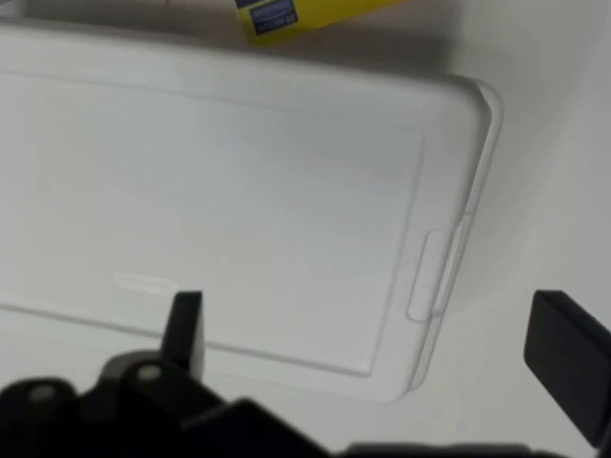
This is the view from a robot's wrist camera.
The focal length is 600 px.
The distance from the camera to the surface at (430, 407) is 0.52 meters.
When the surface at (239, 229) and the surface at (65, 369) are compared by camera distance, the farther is the surface at (65, 369).
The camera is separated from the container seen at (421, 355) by 0.35 meters.
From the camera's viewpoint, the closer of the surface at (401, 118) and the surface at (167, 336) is the surface at (167, 336).
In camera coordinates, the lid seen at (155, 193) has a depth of 0.32 meters.
